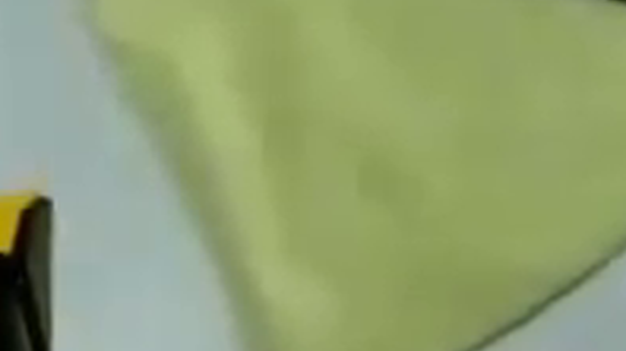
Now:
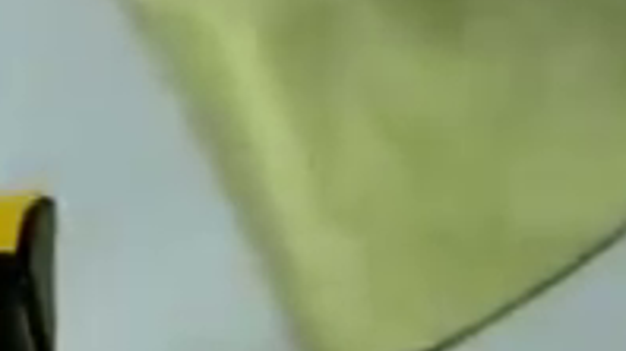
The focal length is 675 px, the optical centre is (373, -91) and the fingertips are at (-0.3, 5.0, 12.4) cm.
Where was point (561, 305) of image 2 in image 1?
[536, 339]
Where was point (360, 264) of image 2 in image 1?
[334, 301]
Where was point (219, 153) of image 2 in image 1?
[192, 192]
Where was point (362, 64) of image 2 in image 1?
[338, 99]
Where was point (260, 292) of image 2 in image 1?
[233, 330]
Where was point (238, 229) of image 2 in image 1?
[210, 267]
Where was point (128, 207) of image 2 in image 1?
[106, 239]
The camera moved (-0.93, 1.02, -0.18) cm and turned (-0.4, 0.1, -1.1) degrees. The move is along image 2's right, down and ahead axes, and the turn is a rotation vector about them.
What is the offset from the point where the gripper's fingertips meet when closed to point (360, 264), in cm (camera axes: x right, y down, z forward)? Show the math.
In image 1: (334, 301)
Lens distortion: too large to triangulate
Estimated depth ~ 16.5 cm
Right of the camera ~ -0.3 cm
Down from the camera ~ 9.6 cm
Offset = (right, down, depth) - fingertips = (-0.3, 9.6, 16.5) - (-0.3, 5.0, 12.4) = (0.0, 4.6, 4.1) cm
If I closed now, would that point be between the fingertips? no
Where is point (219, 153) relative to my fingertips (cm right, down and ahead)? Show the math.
In image 1: (192, 192)
Lens distortion: too large to triangulate
Estimated depth ~ 19.2 cm
Right of the camera ~ -4.7 cm
Down from the camera ~ 7.4 cm
Offset = (right, down, depth) - fingertips = (-4.7, 7.4, 19.2) - (-0.3, 5.0, 12.4) = (-4.4, 2.4, 6.8) cm
If I closed now, would that point be between the fingertips? no
